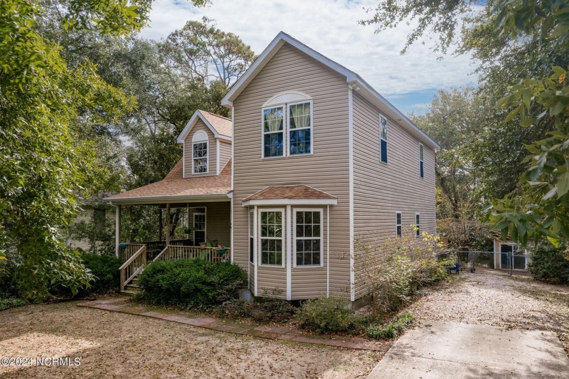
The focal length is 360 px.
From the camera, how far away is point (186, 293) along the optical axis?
35.8 ft

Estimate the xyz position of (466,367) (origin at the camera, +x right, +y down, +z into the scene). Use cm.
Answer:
(317, 310, 629)

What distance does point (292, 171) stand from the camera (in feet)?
36.1

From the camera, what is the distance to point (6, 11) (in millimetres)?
4324

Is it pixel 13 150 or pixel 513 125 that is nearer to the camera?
pixel 13 150

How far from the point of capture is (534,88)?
3.23 metres

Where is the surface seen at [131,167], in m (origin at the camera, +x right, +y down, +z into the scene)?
(-8.34, -1.22, 19.70)

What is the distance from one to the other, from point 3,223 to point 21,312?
6915 millimetres

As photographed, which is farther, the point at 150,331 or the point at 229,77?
the point at 229,77

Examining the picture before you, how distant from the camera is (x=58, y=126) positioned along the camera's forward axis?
610 centimetres

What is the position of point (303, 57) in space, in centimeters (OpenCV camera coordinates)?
(56, -400, 1092)

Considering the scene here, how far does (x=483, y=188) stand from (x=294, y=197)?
7.95 m

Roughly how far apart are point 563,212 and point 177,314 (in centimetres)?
983

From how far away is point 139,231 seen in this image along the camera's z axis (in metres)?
19.6

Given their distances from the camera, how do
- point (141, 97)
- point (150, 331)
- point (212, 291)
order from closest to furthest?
point (150, 331)
point (212, 291)
point (141, 97)

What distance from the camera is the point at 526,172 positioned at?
2.94 m

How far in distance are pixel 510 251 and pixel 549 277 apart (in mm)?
5070

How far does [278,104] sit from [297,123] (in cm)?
91

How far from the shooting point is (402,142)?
48.3 ft

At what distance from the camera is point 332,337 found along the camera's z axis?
8.22 m

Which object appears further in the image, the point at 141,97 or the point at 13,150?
the point at 141,97

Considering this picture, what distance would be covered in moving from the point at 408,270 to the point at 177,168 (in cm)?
1106

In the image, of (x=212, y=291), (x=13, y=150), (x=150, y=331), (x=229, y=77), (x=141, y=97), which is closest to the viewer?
(x=13, y=150)
